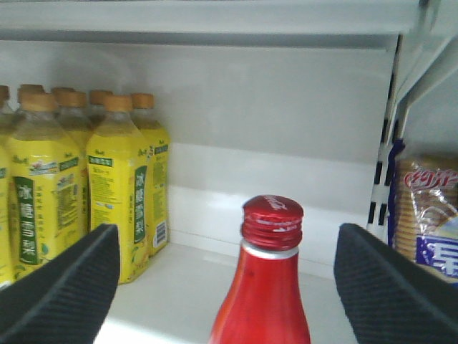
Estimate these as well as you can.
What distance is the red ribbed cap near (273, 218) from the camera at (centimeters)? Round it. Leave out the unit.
15
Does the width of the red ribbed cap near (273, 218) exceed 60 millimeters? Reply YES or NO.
NO
